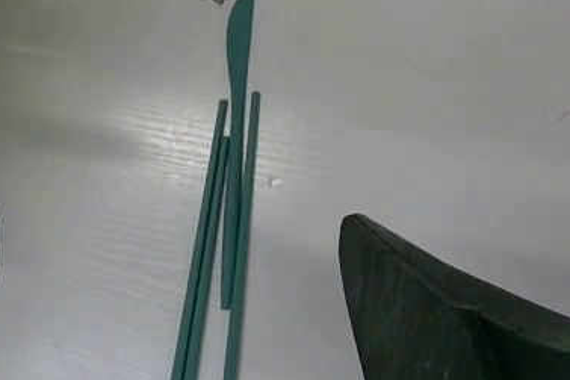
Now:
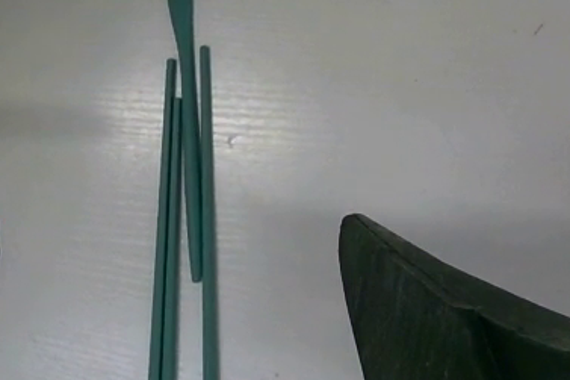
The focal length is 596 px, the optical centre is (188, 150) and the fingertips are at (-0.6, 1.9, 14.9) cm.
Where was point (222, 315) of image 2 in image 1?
[245, 343]
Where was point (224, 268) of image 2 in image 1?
[252, 300]
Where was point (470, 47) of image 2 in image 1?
[500, 123]
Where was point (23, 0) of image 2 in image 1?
[87, 27]
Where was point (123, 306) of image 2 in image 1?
[149, 324]
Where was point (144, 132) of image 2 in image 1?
[190, 164]
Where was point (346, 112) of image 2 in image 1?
[381, 168]
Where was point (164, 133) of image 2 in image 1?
[209, 168]
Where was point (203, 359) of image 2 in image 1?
out of view
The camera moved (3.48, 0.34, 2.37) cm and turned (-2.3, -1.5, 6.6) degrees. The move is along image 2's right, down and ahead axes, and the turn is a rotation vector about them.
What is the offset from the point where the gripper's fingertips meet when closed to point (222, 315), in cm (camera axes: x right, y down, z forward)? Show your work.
In image 1: (245, 343)
Lens distortion: small
Without the rotation = (245, 343) rotated by (2.3, 1.5, -6.6) degrees = (280, 309)
Shift in x = 280 - 222 = 58 px
Pixels from centre = 280 - 188 = 92 px
Depth = (focal length × move right - pixels from centre × move ahead) / shift = (596 × 3.48 - 92 × 2.37) / 58 = (2074.08 - 218.04) / 58 = 1856.04 / 58 = 32.0 cm
Right of the camera = (x - centre x) × depth / focal length = (222 - 188) × 32.0 / 596 = 1.8 cm
Down from the camera = (y - centre y) × depth / focal length = (315 - 150) × 32.0 / 596 = 8.9 cm
From the fingertips = (right, down, depth) - fingertips = (1.8, 8.9, 32.0) - (-0.6, 1.9, 14.9) = (2.4, 7.0, 17.1) cm
Would the fingertips close on that exact spot? no
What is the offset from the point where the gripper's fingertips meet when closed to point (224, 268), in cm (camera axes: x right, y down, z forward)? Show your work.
In image 1: (252, 300)
Lens distortion: small
Without the rotation = (252, 300) rotated by (2.3, 1.5, -6.6) degrees = (283, 266)
Shift in x = 283 - 224 = 59 px
Pixels from centre = 283 - 188 = 95 px
Depth = (focal length × move right - pixels from centre × move ahead) / shift = (596 × 3.48 - 95 × 2.37) / 59 = (2074.08 - 225.15) / 59 = 1848.93 / 59 = 31.3 cm
Right of the camera = (x - centre x) × depth / focal length = (224 - 188) × 31.3 / 596 = 1.9 cm
Down from the camera = (y - centre y) × depth / focal length = (268 - 150) × 31.3 / 596 = 6.2 cm
From the fingertips = (right, down, depth) - fingertips = (1.9, 6.2, 31.3) - (-0.6, 1.9, 14.9) = (2.5, 4.3, 16.4) cm
Would the fingertips close on that exact spot? no
